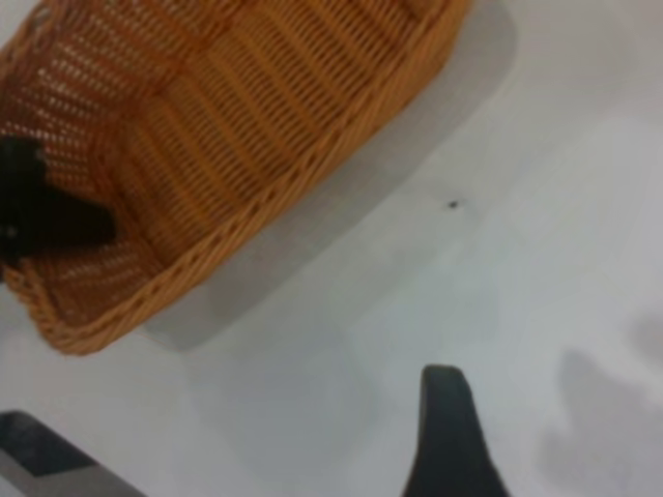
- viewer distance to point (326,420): 36.2 cm
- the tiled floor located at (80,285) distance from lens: not in the image
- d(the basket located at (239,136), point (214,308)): 11.3 cm
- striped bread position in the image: no striped bread in view
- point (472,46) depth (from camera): 36.0 cm
